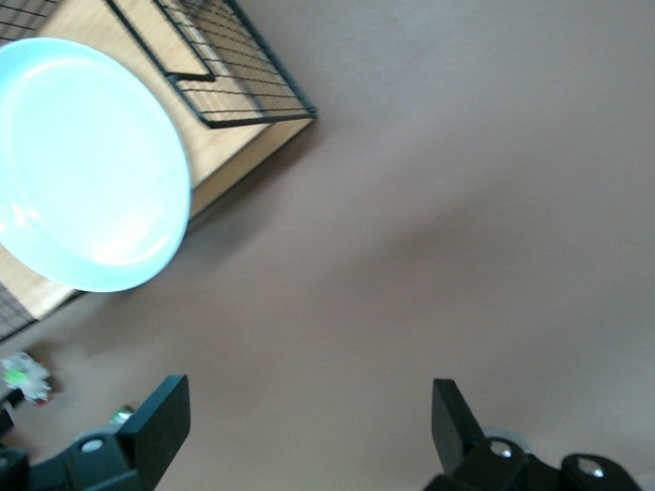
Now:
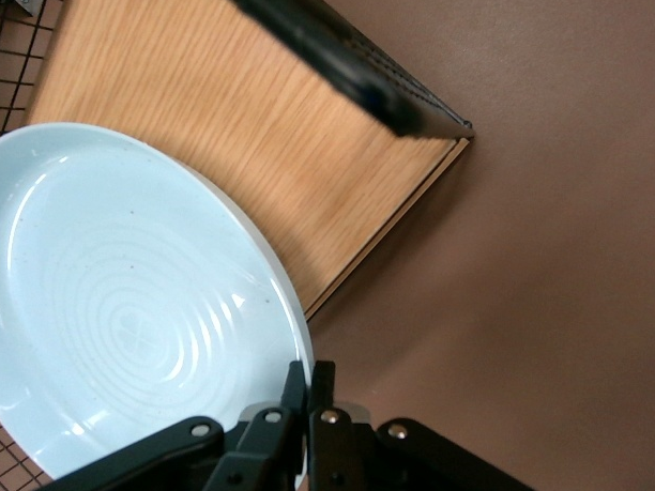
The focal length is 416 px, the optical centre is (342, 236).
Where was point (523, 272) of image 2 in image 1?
[333, 206]
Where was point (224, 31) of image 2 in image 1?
[162, 41]
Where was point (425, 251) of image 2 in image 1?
[276, 183]
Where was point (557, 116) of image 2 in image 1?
[364, 115]
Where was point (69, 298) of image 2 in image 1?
[38, 165]
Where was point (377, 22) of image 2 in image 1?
[268, 24]
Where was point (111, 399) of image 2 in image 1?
[57, 232]
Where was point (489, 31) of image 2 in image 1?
[335, 52]
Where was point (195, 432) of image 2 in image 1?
on the gripper
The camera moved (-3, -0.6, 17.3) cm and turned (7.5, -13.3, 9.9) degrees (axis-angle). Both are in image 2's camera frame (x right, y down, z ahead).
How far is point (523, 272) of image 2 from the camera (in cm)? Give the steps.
Same point in image 1: (333, 206)
Lens distortion: small
With the camera's turn undone = (333, 206) rotated by (-7.5, 13.3, -9.9) degrees = (430, 254)
Shift in x = 430 - 523 = -93 px
Pixels from centre = 430 - 342 = 88 px
Depth = (focal length · move right - pixels from centre · move ahead) / shift = (416 · (-3) - 88 · 17.3) / (-93) = (-1248 - 1522.4) / (-93) = -2770.4 / (-93) = 29.8 cm
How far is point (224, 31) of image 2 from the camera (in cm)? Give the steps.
Same point in image 1: (162, 41)
Lens distortion: small
With the camera's turn undone = (162, 41) rotated by (-7.5, 13.3, -9.9) degrees = (251, 137)
Shift in y = 137 - 31 = 106 px
Pixels from centre = 137 - 236 = -99 px
Depth = (focal length · move down - pixels from centre · move ahead) / shift = (416 · (-0.6) - (-99) · 17.3) / 106 = (-249.6 - (-1712.7)) / 106 = 1463.1 / 106 = 13.8 cm
